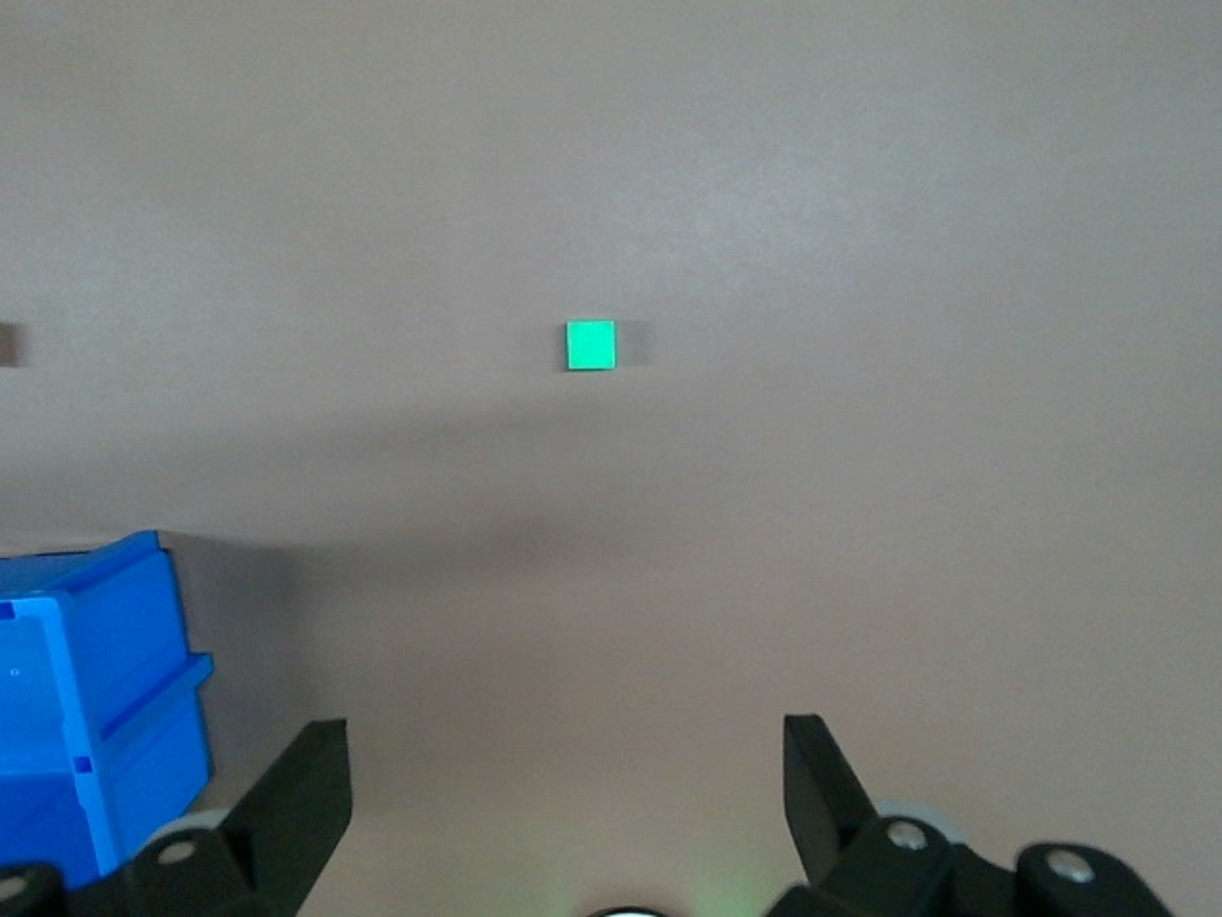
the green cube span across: 0.036 m
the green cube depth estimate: 0.552 m
